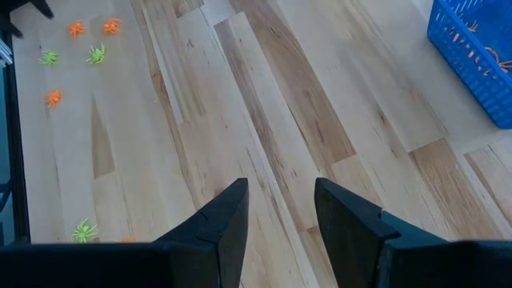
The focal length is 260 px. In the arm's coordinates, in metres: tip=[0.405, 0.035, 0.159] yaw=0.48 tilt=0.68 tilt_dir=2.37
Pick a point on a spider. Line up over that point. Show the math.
Spider: at (82, 233)
Spot straight below the gripper: (310, 207)
Gap right in the picture ≈ -0.272 m
Gap up in the picture ≈ -0.030 m
Picture right, in the arm's axes = (cos(yaw), sin(yaw)) = (cos(0.48), sin(0.48)) = (0.887, 0.462)
Picture up, in the arm's axes = (-sin(yaw), cos(yaw)) = (-0.462, 0.887)
Move = gap right × picture right + gap up × picture up = -0.272 × (0.887, 0.462) + (-0.030) × (-0.462, 0.887) = (-0.227, -0.152) m
New position = tip + move = (0.405, 0.035) + (-0.227, -0.152) = (0.178, -0.117) m
Distance to move = √((-0.227)² + (-0.152)²) = 0.273 m
Lined up already (within 0.02 m)? 0.273 ≥ 0.02, so no
